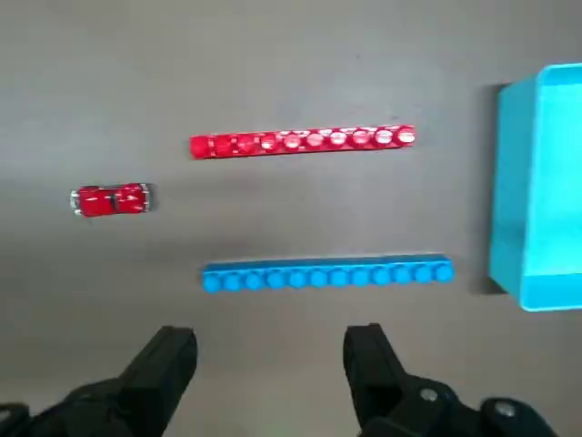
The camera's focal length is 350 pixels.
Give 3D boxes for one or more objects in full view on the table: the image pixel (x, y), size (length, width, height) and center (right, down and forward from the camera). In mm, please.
red toy car: [89, 201], [121, 44, 39], [-274, -29, 529] mm
blue toy brick strip: [233, 277], [372, 37, 54], [56, 80, 543] mm

